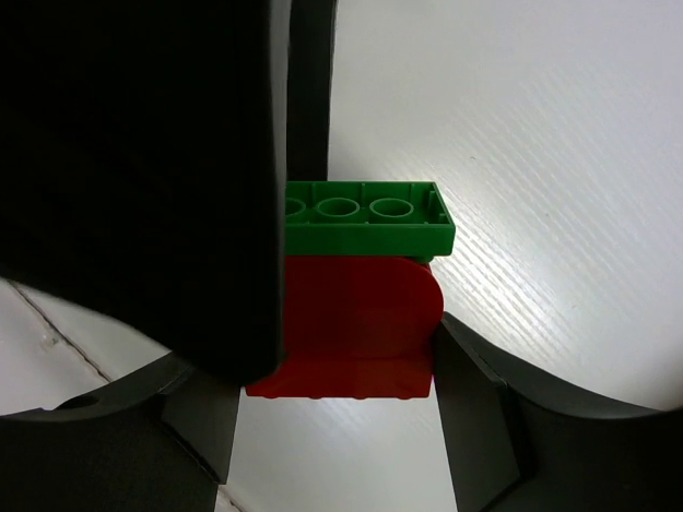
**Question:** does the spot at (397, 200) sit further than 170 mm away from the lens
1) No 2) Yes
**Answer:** 1

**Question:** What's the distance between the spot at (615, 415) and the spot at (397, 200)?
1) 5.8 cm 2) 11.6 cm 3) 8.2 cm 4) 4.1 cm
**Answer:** 3

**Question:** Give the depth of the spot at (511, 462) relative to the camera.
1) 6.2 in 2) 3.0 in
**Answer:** 2

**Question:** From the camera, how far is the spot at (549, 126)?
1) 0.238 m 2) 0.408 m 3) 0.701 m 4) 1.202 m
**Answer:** 1

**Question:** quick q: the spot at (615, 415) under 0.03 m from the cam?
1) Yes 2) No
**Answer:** 2

